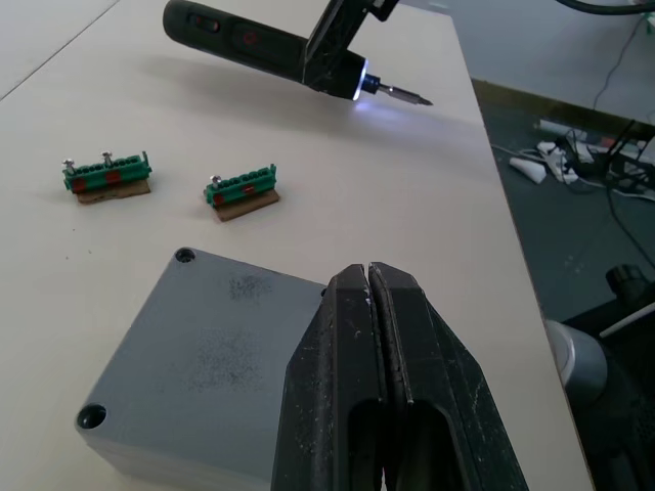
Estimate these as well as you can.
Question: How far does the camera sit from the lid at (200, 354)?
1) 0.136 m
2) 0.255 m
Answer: 1)

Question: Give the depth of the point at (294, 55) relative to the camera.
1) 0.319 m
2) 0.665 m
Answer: 1)

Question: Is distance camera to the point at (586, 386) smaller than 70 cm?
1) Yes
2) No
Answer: 1)

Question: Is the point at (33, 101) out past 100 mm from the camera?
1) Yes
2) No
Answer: 1)

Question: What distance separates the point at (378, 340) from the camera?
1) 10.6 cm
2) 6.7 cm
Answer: 2)

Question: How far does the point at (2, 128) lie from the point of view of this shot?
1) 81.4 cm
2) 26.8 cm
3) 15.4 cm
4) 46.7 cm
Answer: 2)

